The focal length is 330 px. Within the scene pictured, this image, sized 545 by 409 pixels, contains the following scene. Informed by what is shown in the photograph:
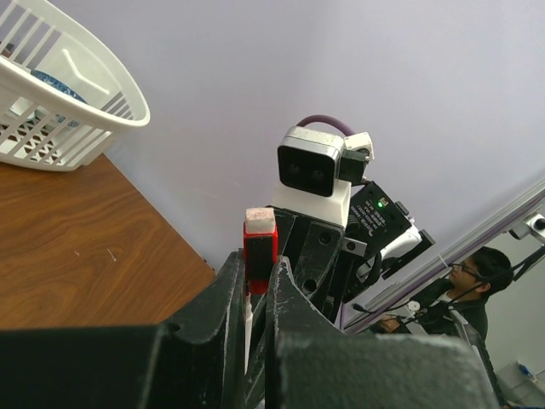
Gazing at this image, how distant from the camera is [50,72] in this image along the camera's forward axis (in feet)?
2.191

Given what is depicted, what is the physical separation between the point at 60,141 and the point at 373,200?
0.474 meters

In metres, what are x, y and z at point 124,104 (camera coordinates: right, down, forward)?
(-0.322, -0.216, 0.693)

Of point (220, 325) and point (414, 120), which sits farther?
point (414, 120)

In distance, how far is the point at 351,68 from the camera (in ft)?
2.357

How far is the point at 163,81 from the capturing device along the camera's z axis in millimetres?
761

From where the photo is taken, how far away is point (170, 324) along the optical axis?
7.4 cm

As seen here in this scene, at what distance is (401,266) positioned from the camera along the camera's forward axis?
57.1 centimetres

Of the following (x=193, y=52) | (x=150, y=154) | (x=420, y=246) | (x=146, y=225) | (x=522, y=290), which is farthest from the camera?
(x=522, y=290)

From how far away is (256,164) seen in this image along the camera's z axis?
78.5 centimetres

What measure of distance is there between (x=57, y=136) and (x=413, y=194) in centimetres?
70.7

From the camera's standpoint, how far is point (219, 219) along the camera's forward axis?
2.703 ft

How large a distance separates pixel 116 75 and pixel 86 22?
159mm

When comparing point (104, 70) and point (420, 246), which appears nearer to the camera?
point (420, 246)

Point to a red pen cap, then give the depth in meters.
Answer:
(260, 245), 0.135 meters

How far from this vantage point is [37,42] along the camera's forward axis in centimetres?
65.4

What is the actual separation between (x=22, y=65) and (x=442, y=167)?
90.8 cm

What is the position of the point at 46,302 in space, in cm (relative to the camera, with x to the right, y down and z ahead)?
(-28.1, 11.6, 39.9)
